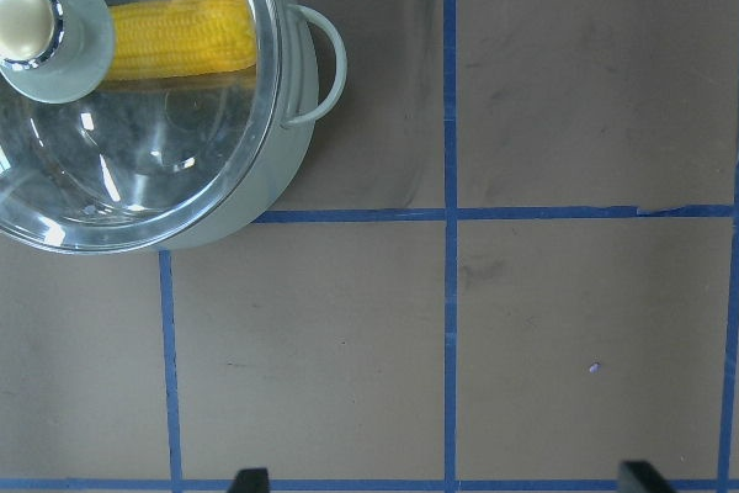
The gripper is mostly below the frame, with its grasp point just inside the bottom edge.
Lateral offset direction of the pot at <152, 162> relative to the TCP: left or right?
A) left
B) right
A
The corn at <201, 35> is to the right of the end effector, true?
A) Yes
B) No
B
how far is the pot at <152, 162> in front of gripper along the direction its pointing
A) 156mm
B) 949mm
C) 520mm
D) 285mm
D
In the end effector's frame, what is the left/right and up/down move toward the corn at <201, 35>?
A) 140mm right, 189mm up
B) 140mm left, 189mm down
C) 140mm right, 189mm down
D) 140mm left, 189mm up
D
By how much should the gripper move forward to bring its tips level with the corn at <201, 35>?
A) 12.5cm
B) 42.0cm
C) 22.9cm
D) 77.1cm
C
